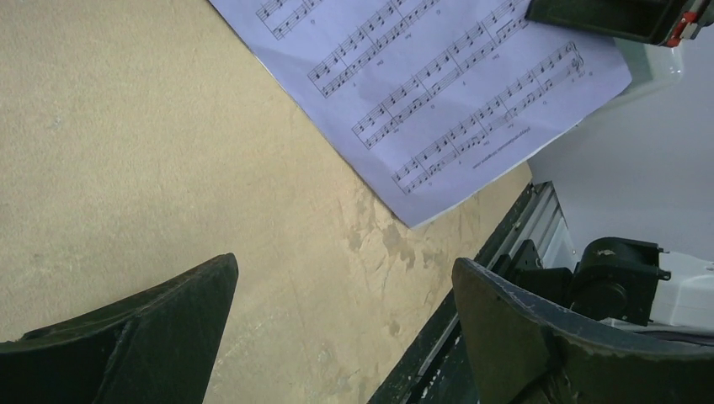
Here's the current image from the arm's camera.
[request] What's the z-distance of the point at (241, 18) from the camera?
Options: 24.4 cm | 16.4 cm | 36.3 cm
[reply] 24.4 cm
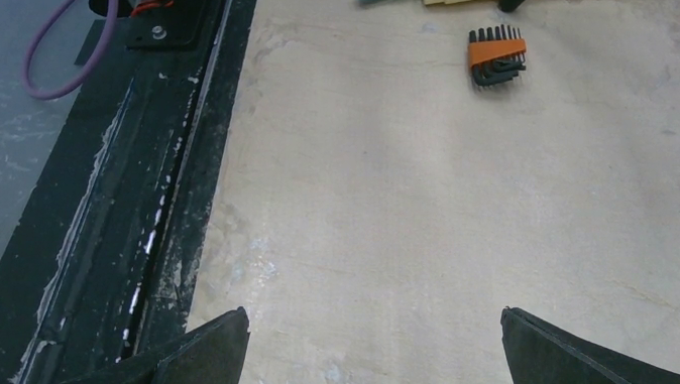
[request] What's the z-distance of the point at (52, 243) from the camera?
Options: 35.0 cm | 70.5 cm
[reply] 35.0 cm
